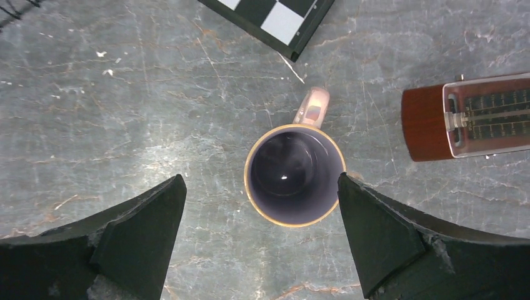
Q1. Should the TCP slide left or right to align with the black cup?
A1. right

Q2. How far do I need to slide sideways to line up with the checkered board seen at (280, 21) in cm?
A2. right by 2.1 cm

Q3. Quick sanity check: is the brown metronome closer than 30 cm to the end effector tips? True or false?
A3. true

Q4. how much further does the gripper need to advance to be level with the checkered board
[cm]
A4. 22.0 cm

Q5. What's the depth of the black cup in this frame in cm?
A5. 34.0 cm

